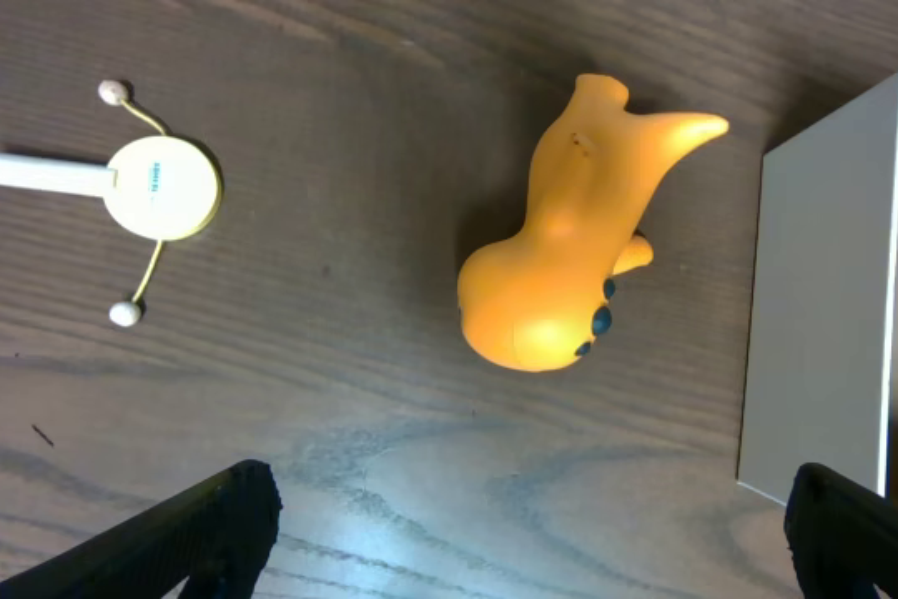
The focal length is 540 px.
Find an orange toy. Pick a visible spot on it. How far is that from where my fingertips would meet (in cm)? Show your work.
Where the fingertips would meet: at (519, 491), depth ≈ 9.5 cm
Orange toy: at (532, 282), depth ≈ 22.3 cm
Ahead = object depth − fingertip depth = 22.3 − 9.5 = 12.8 cm
Right of the fingertips ≈ 0.4 cm
Down from the fingertips ≈ -4.1 cm
Distance = √(ahead² + right² + down²) = √(12.8² + 0.4² + (-4.1)²) = 13.4 cm
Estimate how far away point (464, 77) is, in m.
0.29
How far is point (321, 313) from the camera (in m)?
0.27
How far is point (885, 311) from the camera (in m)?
0.20
